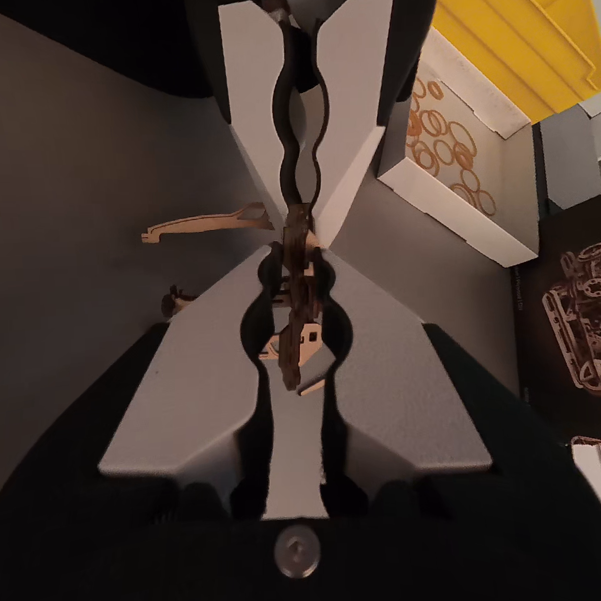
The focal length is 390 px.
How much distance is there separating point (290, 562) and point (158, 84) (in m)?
0.25

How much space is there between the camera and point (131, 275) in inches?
7.73

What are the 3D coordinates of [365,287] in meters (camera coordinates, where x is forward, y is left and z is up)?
(0.107, -0.018, 0.004)

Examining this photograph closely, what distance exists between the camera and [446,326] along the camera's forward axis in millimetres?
312

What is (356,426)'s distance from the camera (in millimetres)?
71

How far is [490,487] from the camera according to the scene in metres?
0.06

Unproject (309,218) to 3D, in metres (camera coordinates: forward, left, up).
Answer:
(0.162, -0.004, 0.035)

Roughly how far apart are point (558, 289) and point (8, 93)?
1.325 ft

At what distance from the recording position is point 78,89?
205 millimetres

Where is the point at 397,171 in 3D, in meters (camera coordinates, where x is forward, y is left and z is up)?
(0.300, -0.076, 0.102)

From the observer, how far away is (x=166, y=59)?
0.22m

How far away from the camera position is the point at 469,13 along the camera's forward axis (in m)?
0.35

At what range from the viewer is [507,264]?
37.2 cm

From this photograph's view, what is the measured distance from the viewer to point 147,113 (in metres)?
0.22
